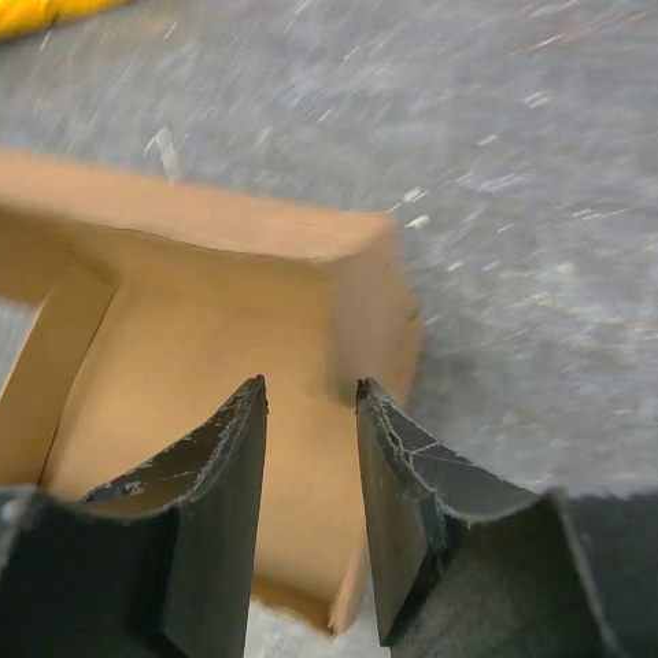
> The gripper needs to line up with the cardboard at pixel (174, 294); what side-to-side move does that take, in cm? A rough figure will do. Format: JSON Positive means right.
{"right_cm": -10}
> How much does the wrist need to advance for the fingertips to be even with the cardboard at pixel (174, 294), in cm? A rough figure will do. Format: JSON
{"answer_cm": 19}
